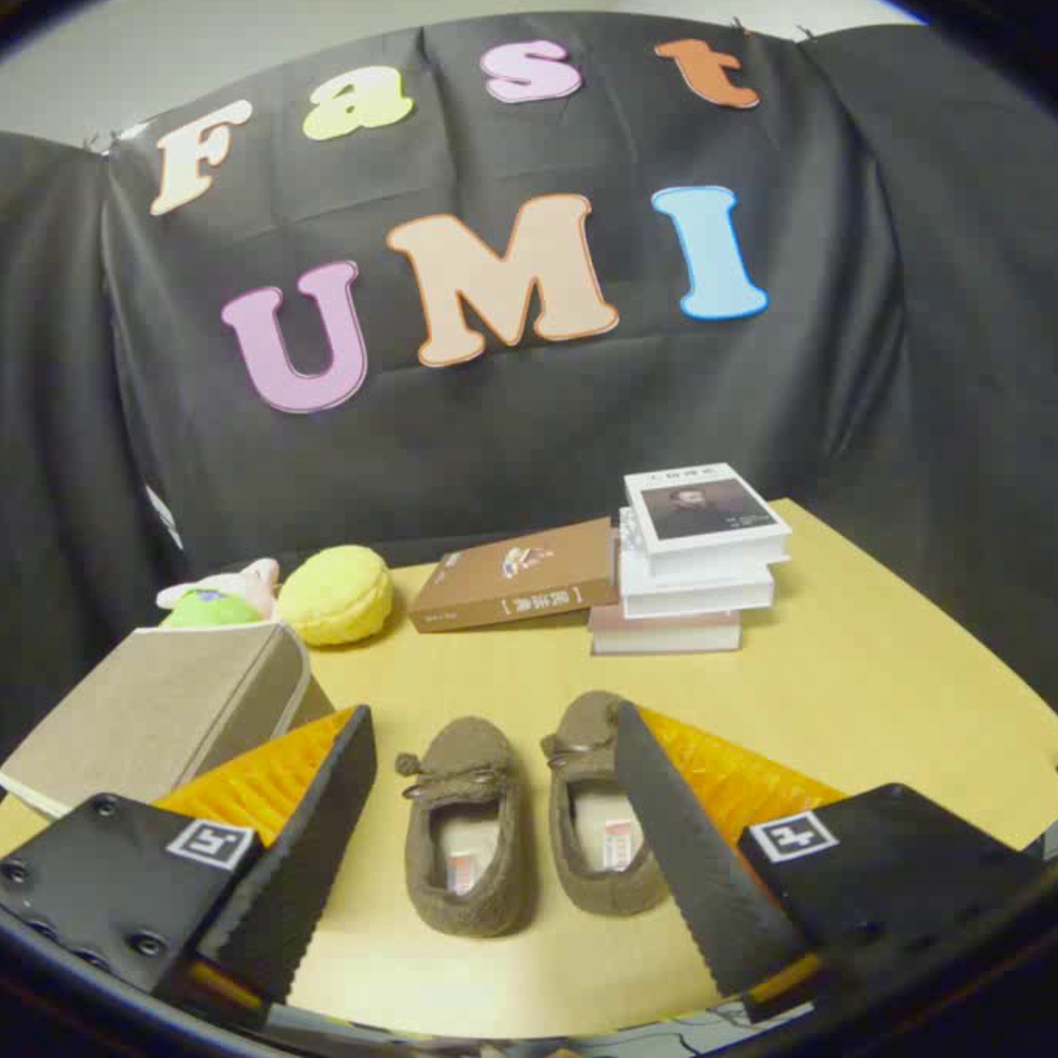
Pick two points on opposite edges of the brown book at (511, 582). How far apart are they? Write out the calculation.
Physical span ≈ 28.1 cm
Endpoints: (410, 605), (615, 559)
Span in the image = √((615 − 410)² + (605 − 559)²) = 210 px
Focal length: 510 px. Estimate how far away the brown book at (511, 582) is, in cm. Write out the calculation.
Depth = focal length × physical span ÷ span in the image = 510 × 28.1 ÷ 210 = 68.2 cm
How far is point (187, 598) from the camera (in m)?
0.658
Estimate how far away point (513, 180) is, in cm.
77.1
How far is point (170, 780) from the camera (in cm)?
22.4
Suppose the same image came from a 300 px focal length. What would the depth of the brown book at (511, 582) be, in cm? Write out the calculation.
Depth = focal length × physical span ÷ span in the image = 300 × 28.1 ÷ 210 = 40.1 cm
